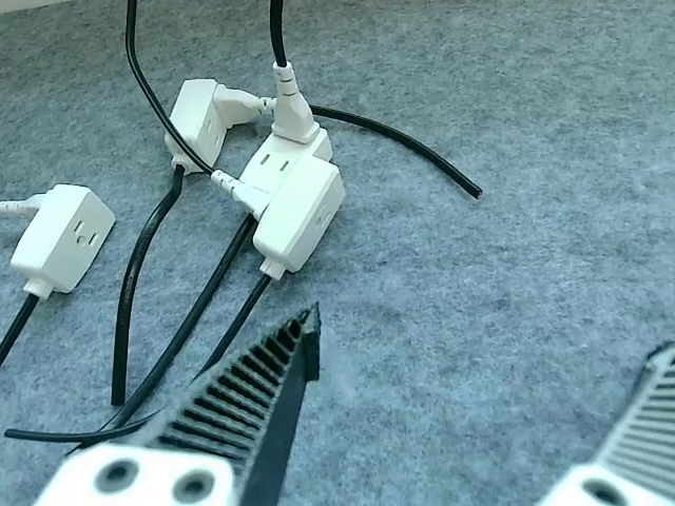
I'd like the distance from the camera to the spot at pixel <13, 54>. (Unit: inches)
About 14.2 inches
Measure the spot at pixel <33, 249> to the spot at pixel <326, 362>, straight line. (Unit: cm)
About 14.3 centimetres
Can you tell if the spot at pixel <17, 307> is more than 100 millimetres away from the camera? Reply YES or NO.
YES
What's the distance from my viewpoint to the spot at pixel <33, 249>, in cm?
About 21.7 centimetres
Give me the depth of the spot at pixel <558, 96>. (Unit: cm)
About 25.5 centimetres
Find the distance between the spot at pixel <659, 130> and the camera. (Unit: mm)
About 232 millimetres
